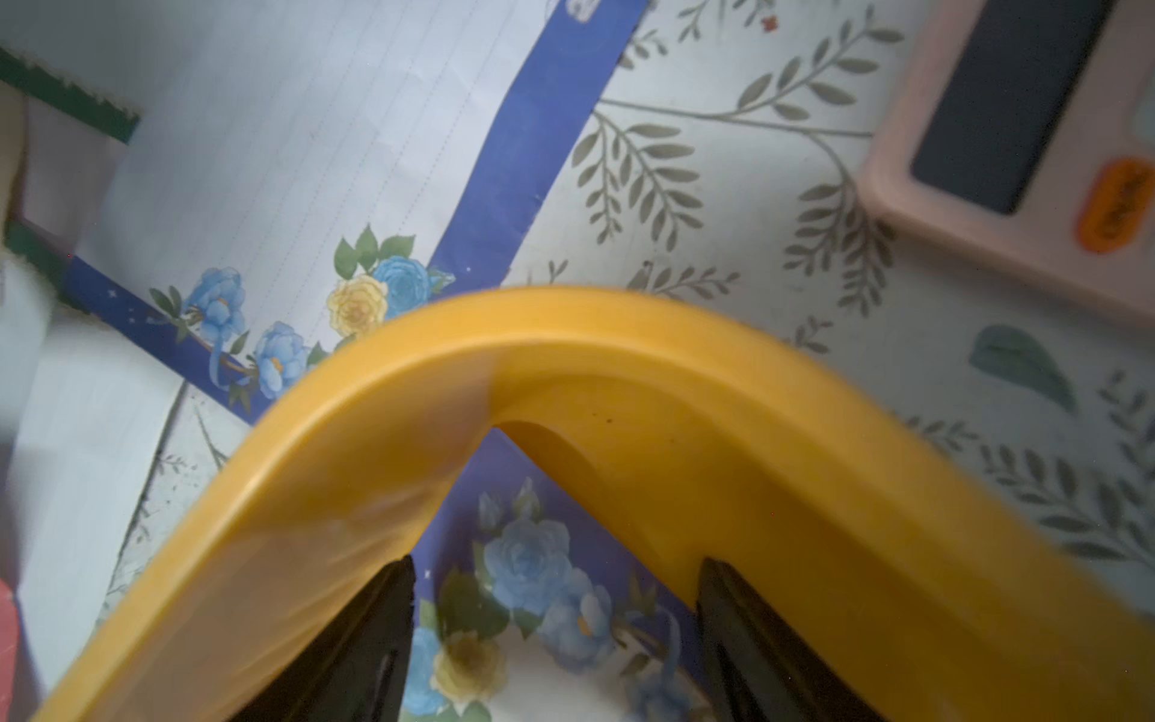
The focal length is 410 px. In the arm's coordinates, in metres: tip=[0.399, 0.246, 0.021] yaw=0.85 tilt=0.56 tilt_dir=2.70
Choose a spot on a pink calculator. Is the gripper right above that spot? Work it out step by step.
Pink calculator: at (1012, 159)
Going straight down, the gripper lands at: (568, 574)
Error right in the image ≈ 0.088 m
Error up in the image ≈ 0.084 m
Image right, in the arm's axes = (cos(yaw), sin(yaw)) = (cos(0.85), sin(0.85)) = (0.660, 0.751)
Image up, in the arm's axes = (-sin(yaw), cos(yaw)) = (-0.751, 0.660)
Move = error right × image right + error up × image up = 0.088 × (0.660, 0.751) + 0.084 × (-0.751, 0.660) = (-0.005, 0.122) m
Goal = tip + move = (0.399, 0.246) + (-0.005, 0.122) = (0.394, 0.368) m
Distance to move = √((-0.005)² + 0.122²) = 0.122 m
Lined up (within 0.02 m)? 0.122 ≥ 0.02, so no
